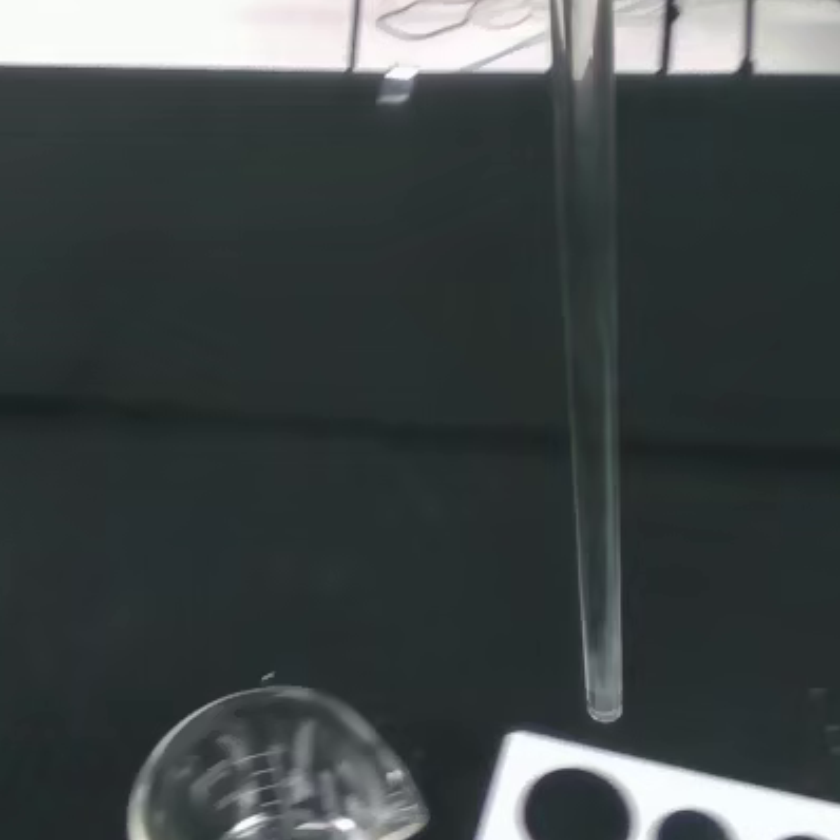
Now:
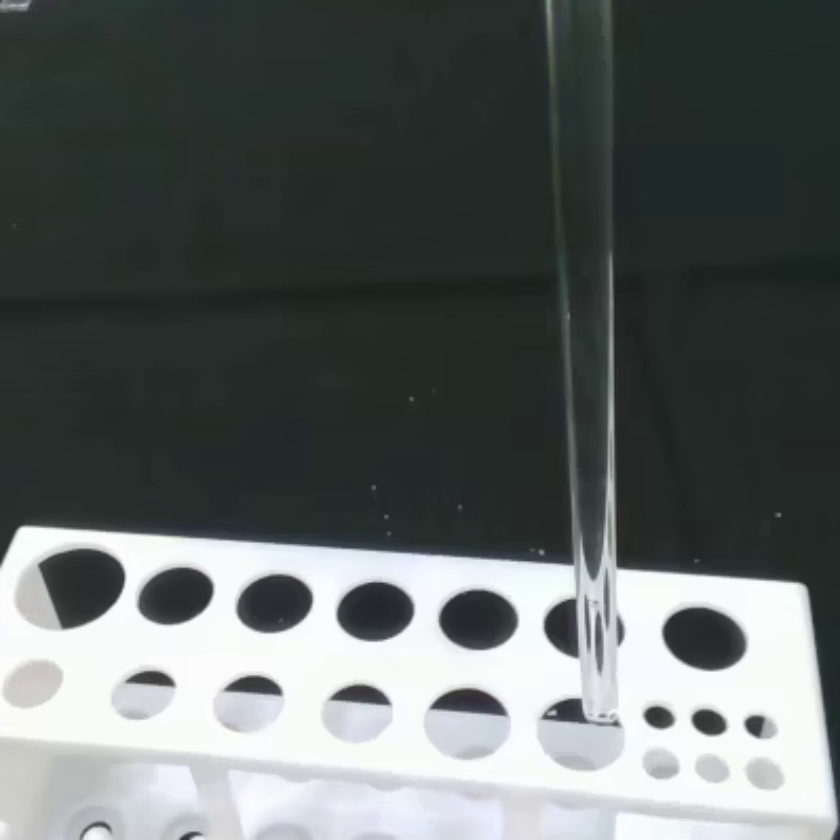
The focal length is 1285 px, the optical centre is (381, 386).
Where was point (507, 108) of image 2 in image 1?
out of view
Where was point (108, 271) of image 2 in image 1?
[504, 401]
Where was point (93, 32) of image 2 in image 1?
[471, 136]
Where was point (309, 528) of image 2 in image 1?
[746, 730]
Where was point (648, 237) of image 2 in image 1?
out of view
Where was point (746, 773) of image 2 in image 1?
out of view
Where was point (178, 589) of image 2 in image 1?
[673, 825]
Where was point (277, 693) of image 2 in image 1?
out of view
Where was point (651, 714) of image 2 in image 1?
out of view
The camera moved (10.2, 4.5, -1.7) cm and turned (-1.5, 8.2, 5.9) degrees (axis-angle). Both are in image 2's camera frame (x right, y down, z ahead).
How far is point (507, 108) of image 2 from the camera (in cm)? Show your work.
In image 1: out of view, so can't triangulate
Estimated depth ≈ 71.0 cm
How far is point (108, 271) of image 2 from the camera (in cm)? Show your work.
In image 1: (504, 401)
Lens distortion: small
With the camera's turn undone = (504, 401) rotated by (1.5, -8.2, -5.9) degrees = (319, 364)
Shift in x = 319 − 108 = 211 px
Pixels from centre = 319 − 381 = -62 px
Depth = (focal length × move right − pixels from centre × move ahead) ÷ shift = (1285 × 10.2 − (-62) × (-1.7)) ÷ 211 = (13107 − 105.4) ÷ 211 = 13001.6 ÷ 211 = 61.6 cm
